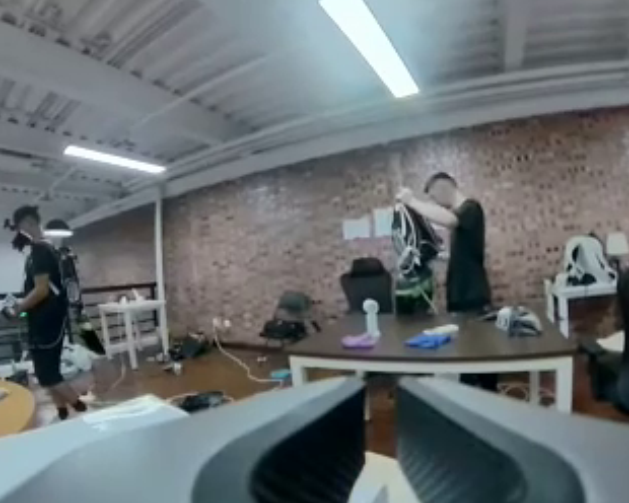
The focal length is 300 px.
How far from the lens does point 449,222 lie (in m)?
1.598

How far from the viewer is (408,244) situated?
1584mm

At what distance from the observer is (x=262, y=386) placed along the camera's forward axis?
8.652ft

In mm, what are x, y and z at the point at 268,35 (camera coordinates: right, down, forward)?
(-345, -1404, 1769)

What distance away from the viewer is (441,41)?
211.3cm

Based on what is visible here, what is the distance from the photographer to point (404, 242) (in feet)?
5.243

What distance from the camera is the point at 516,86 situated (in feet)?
6.658

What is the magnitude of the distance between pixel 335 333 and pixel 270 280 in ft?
7.207

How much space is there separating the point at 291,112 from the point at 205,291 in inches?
101.08

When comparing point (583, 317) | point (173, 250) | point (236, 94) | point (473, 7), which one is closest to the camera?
point (473, 7)

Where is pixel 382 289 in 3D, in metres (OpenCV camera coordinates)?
(0.580, 0.330, 2.599)

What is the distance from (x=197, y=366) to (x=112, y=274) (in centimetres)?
263.0

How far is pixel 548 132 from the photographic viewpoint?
225.3 cm

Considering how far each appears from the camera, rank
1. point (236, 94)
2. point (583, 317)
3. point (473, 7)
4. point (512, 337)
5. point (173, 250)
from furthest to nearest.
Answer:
point (173, 250), point (236, 94), point (583, 317), point (473, 7), point (512, 337)

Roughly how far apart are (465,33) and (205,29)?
6.760ft

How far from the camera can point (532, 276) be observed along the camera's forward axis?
238.7 centimetres

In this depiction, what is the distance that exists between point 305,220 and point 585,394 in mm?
3019

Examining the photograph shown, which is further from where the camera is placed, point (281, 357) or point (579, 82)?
point (281, 357)

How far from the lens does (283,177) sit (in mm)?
3600

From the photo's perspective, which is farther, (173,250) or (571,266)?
(173,250)

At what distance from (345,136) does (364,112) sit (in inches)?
18.71

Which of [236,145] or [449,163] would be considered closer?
[449,163]

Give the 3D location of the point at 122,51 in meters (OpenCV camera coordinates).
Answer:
(-1.600, -1.546, 2.053)
